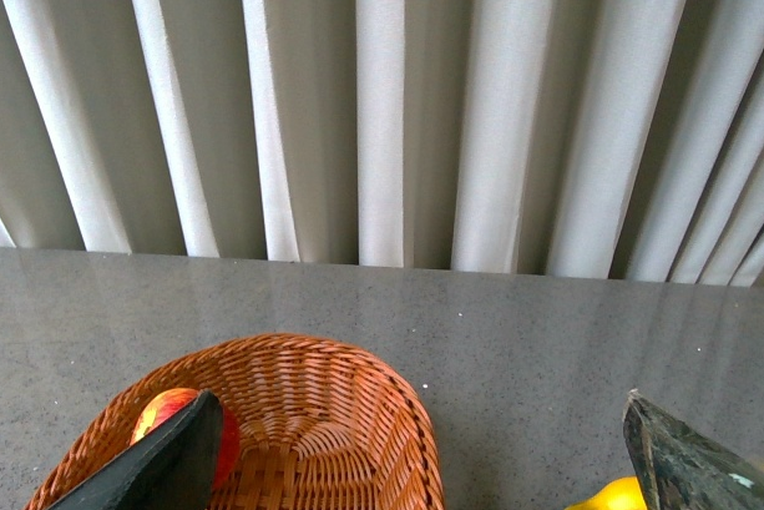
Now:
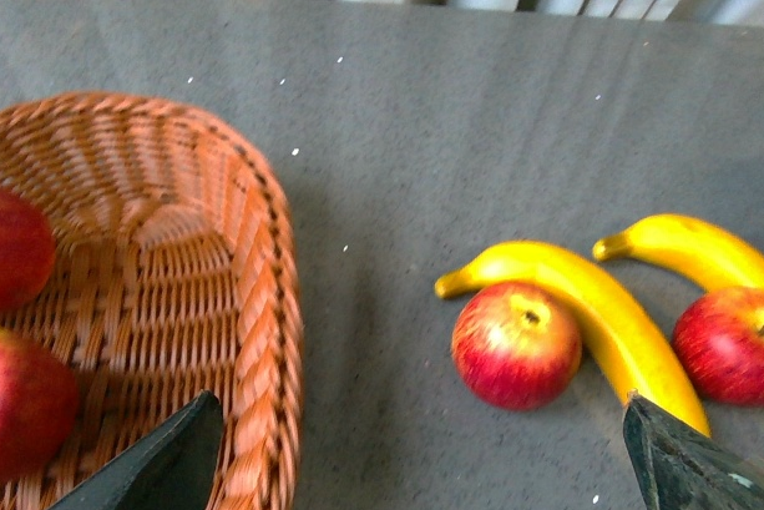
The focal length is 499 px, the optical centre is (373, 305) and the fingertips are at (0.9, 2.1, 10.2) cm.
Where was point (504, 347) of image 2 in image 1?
out of view
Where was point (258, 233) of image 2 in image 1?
[405, 448]
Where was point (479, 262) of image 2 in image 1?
[606, 494]
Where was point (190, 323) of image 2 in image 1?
out of view
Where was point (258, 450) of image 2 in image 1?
out of view
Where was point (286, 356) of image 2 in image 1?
out of view
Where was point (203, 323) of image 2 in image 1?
out of view
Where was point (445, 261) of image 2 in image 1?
[569, 492]
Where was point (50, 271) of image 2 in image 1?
[233, 467]
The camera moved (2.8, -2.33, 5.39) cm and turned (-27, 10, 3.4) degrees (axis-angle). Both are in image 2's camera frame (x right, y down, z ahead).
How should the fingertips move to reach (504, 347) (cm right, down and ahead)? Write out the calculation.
Match in image 1: out of view, so can't triangulate
Estimated depth ≈ 25.8 cm
Right of the camera = (x - centre x) * depth / focal length = (504 - 373) * 25.8 / 499 = 6.8 cm
Down from the camera = (y - centre y) * depth / focal length = (347 - 305) * 25.8 / 499 = 2.2 cm
Offset = (right, down, depth) - fingertips = (6.8, 2.2, 25.8) - (0.9, 2.1, 10.2) = (5.9, 0.1, 15.6) cm
Would the fingertips close on that exact spot? no
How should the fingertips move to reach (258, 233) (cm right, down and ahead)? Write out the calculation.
Match in image 1: (405, 448)
Lens distortion: small
Corrected for the turn = (405, 448) rotated by (27, -10, -3.4) degrees = (318, 208)
Shift in x = 318 - 258 = 60 px
Pixels from centre = 318 - 373 = -55 px
Depth = (focal length * move right - pixels from centre * move ahead) / shift = (499 * 2.8 - (-55) * 5.39) / 60 = (1397.2 - (-296.45)) / 60 = 1693.65 / 60 = 28.2 cm
Right of the camera = (x - centre x) * depth / focal length = (258 - 373) * 28.2 / 499 = -6.5 cm
Down from the camera = (y - centre y) * depth / focal length = (233 - 305) * 28.2 / 499 = -4.1 cm
Offset = (right, down, depth) - fingertips = (-6.5, -4.1, 28.2) - (0.9, 2.1, 10.2) = (-7.4, -6.2, 18.0) cm
Would the fingertips close on that exact spot? no
